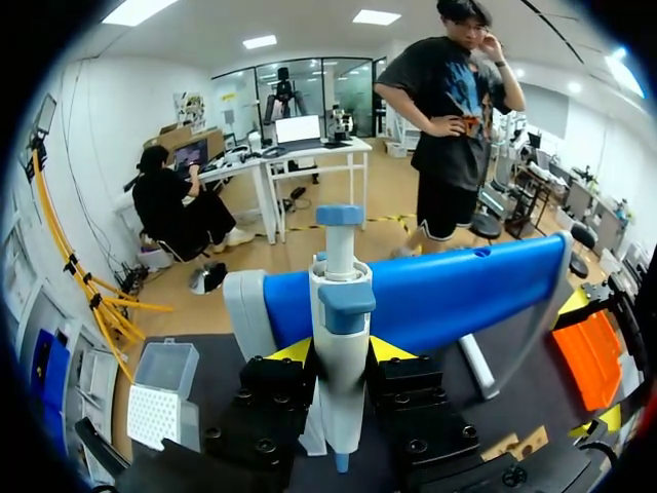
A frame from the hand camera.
Farther one, the spot at x=304, y=346 or the pipette near x=341, y=309? Answer in JSON.

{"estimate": "spot at x=304, y=346"}

How far would I have to move to get from the spot at x=219, y=297 to the pipette near x=341, y=309 in a straight line (m)? Answer in JSON.

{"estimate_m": 1.63}

What's the depth to the spot at x=180, y=269 (m)? Answer in JSON.

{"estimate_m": 1.63}

Is the spot at x=313, y=245 at less than 2.3m from the camera? Answer in JSON.

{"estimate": true}

How far off is the spot at x=246, y=80 from whoever took this picture (m)? Answer in JSON.

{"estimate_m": 3.58}

What's the front-to-back distance from the spot at x=219, y=297 to the spot at x=347, y=108, relative to the camera (m)? Answer in JSON.

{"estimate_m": 3.14}

Tell me the distance from the camera to the spot at x=182, y=319. Answer in m. Answer in JSON.

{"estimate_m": 1.25}

